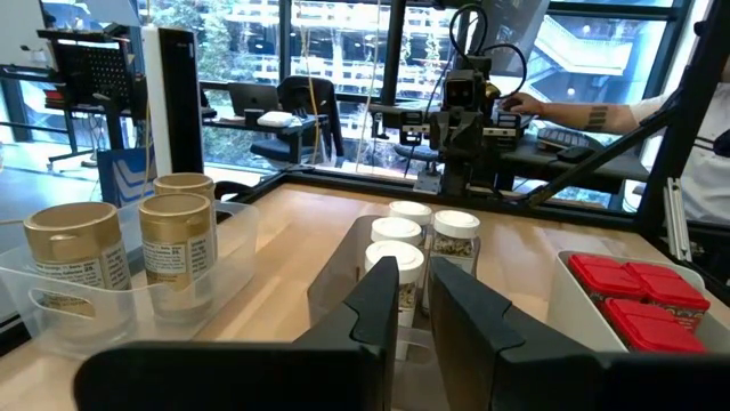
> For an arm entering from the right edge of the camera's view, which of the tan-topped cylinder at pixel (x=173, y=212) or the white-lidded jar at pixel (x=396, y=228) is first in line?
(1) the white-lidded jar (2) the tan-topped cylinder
1
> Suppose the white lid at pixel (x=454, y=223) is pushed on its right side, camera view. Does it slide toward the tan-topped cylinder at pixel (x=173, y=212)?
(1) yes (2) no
1
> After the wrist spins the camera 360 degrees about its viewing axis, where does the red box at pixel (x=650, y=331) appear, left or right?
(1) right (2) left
1
